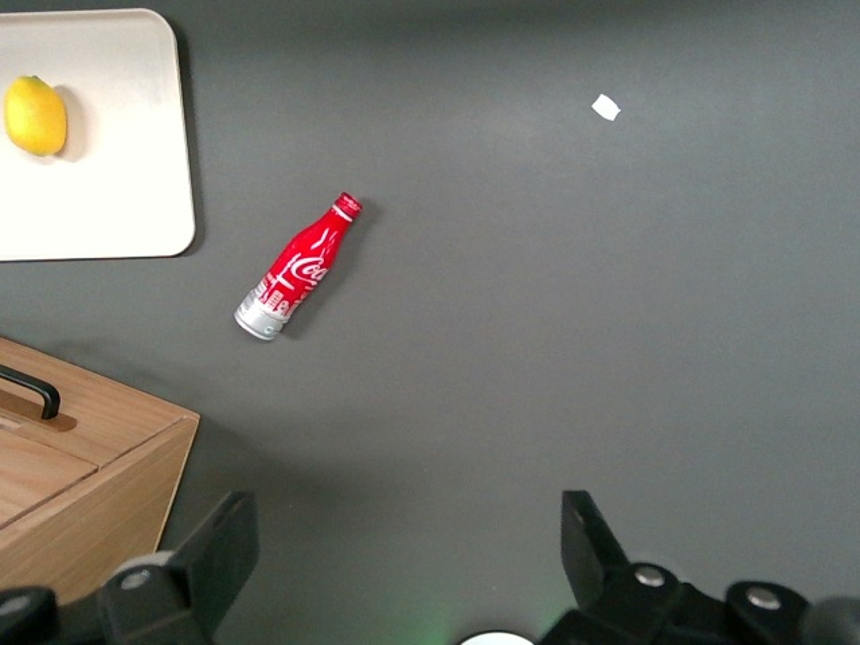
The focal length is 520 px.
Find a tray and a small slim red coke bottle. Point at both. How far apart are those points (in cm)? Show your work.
Tray: at (109, 198), depth ~ 60.1 cm
Small slim red coke bottle: at (305, 261), depth ~ 55.3 cm
Offset across the image ~ 25.6 cm
Depth offset = 60.1 - 55.3 = 4.8 cm
Total distance = sqrt(offset across the image**2 + depth offset**2) = sqrt(25.6**2 + 4.8**2) = 26.0 cm
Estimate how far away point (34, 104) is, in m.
0.54
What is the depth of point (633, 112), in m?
0.57
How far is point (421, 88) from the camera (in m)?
0.57
